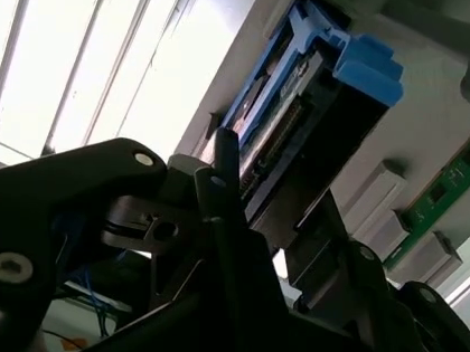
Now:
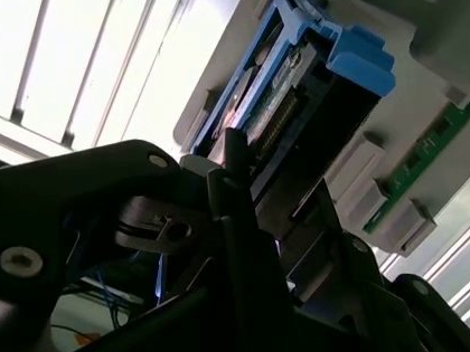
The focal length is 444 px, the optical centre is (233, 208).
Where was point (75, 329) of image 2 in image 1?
[61, 334]
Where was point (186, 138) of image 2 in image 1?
hidden
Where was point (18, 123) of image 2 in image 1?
out of view
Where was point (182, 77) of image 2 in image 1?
[180, 91]
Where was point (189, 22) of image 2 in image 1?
[189, 30]
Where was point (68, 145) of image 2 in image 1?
hidden
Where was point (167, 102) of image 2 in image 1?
[161, 118]
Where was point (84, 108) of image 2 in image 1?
[67, 122]
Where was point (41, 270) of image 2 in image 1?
on the gripper
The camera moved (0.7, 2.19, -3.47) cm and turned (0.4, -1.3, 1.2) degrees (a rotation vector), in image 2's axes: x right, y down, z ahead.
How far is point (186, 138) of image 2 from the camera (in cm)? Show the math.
Match in image 1: hidden, so can't triangulate
Estimated depth ≈ 32.2 cm
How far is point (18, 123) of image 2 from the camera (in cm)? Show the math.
Match in image 1: out of view, so can't triangulate
Estimated depth ≈ 33.4 cm
